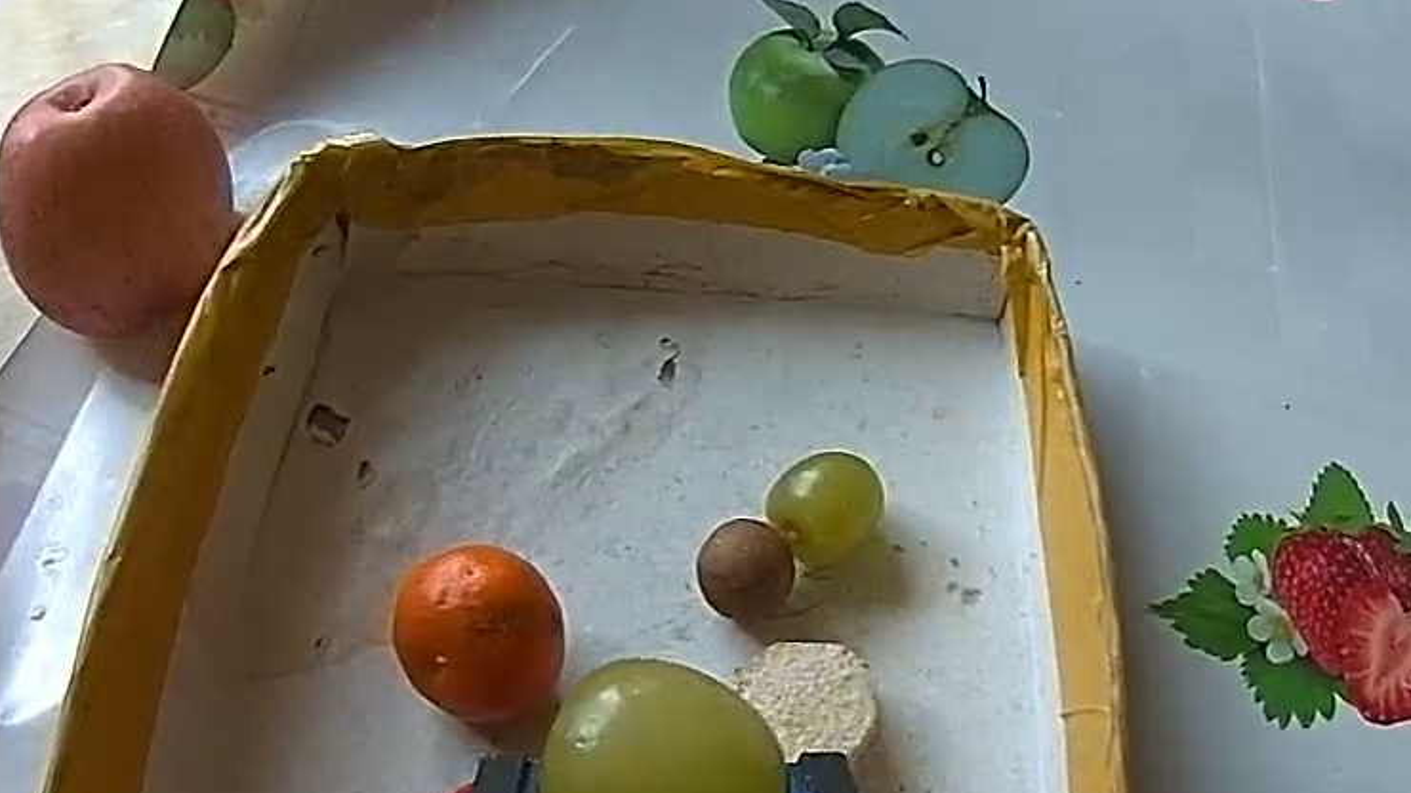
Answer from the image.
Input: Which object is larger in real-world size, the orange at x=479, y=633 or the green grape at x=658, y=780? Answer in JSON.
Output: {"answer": "orange"}
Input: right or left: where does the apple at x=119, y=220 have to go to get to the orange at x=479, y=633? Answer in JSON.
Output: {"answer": "right"}
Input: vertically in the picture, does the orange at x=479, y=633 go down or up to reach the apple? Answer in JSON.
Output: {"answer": "up"}
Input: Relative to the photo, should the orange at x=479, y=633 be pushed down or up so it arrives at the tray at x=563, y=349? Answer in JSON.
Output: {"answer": "up"}
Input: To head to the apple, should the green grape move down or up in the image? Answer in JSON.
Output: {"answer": "up"}
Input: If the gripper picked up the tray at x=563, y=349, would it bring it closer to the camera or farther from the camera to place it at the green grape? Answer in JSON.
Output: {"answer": "closer"}
